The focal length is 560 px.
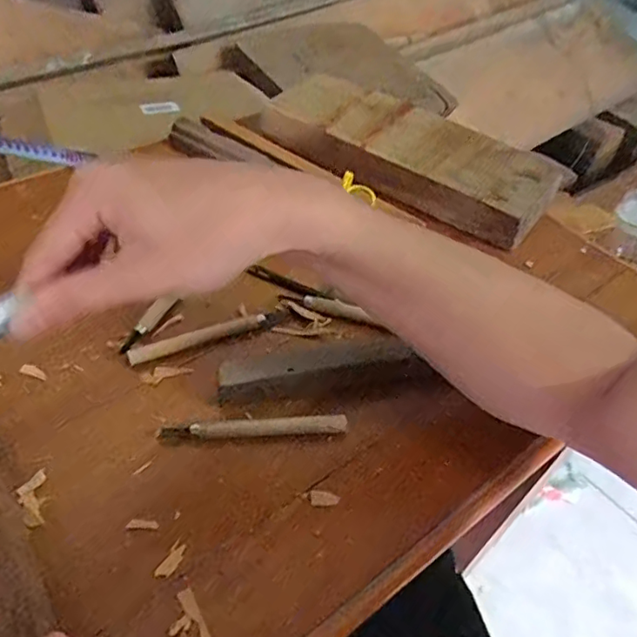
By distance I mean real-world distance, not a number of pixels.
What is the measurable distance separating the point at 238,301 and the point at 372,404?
0.476ft

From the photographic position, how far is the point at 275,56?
95.8 centimetres

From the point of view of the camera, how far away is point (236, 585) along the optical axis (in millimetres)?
316

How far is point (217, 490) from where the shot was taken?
0.352 meters

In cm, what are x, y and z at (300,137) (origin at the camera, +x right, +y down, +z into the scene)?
(-1.9, -19.1, 59.6)

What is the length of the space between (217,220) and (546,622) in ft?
3.339

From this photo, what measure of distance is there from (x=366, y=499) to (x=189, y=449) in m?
0.119

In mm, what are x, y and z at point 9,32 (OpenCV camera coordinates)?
(-464, -428, 846)

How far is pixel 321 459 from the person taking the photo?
370mm

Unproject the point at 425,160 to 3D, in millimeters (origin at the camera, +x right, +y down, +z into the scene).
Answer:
(108, -160, 571)

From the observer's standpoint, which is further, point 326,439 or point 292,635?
point 326,439

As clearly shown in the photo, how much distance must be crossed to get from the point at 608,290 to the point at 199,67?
79.4 cm

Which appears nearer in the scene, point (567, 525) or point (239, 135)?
point (239, 135)

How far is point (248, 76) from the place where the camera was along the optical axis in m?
0.992

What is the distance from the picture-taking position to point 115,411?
0.386m

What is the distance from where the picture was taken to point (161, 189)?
0.246 metres

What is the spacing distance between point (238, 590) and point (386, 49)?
973 millimetres

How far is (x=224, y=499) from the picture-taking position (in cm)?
34.8

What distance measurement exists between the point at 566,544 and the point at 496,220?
77.1 cm

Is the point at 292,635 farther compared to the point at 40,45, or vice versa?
the point at 40,45

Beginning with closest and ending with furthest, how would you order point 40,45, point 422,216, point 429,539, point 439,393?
point 429,539
point 439,393
point 422,216
point 40,45

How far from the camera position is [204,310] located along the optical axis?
0.455m

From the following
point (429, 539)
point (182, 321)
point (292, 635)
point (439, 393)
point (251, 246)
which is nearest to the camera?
point (251, 246)
